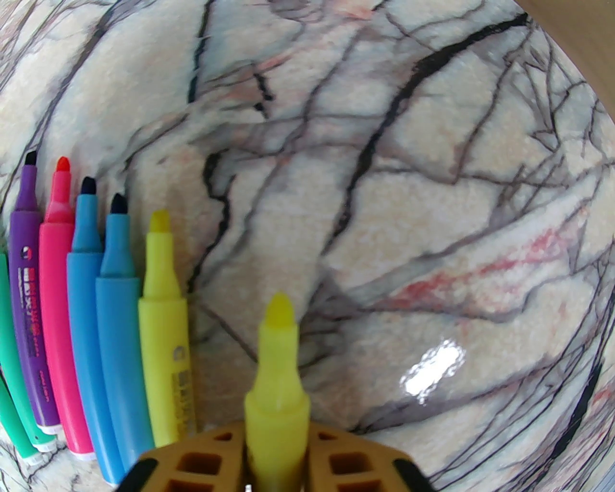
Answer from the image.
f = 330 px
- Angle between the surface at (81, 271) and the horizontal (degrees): 15
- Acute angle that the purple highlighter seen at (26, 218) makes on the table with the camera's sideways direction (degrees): 89
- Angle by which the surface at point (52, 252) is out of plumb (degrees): 75
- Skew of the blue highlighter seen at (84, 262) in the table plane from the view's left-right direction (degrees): 88
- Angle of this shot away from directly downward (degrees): 3
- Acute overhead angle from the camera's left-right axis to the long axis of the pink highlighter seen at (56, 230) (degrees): 88
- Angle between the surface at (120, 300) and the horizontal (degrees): 24
